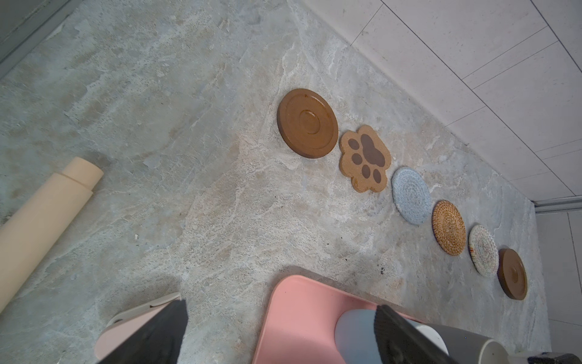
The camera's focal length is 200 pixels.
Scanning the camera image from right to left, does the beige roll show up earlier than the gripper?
No
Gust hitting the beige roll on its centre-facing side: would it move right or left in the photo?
Left
